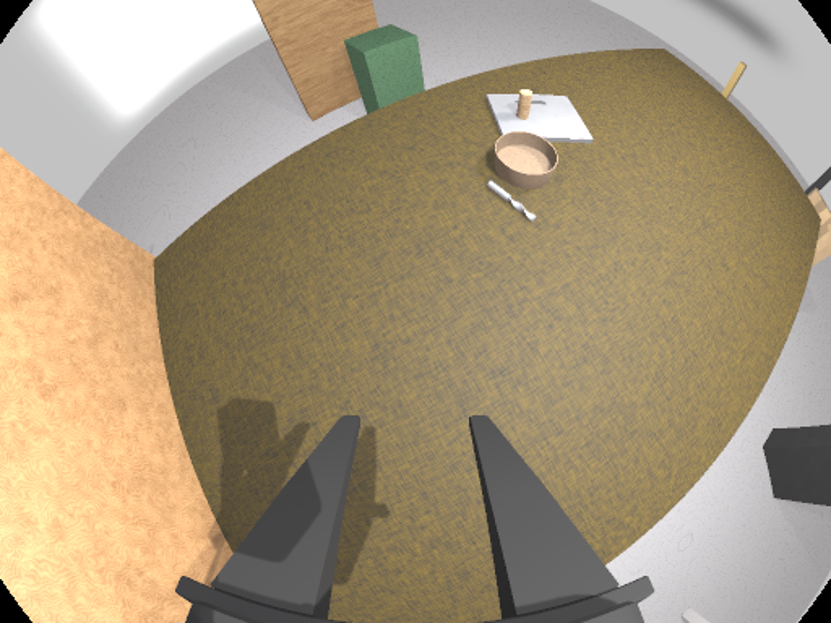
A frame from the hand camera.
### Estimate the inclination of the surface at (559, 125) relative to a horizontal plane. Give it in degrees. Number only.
0

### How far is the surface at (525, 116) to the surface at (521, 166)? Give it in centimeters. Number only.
10

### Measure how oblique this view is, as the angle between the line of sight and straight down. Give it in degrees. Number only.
18

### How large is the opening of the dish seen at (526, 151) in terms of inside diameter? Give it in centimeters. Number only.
8

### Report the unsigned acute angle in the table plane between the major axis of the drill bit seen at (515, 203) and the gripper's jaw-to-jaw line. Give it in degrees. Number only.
49

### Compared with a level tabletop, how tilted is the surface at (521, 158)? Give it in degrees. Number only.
0

